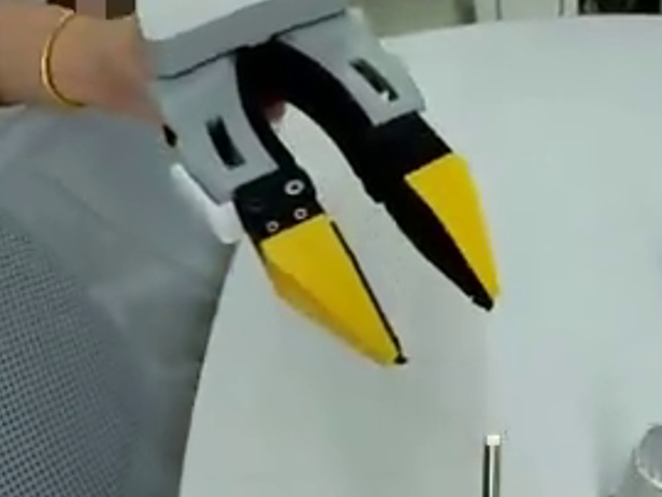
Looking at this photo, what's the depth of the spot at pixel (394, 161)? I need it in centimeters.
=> ~15.6 cm
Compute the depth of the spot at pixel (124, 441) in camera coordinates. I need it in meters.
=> ~0.281 m
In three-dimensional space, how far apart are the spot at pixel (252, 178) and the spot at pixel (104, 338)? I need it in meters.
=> ~0.195 m
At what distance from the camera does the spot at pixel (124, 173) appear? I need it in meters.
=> ~0.343 m
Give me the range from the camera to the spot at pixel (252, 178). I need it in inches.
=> ~6.1 in
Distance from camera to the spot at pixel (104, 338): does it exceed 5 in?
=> yes
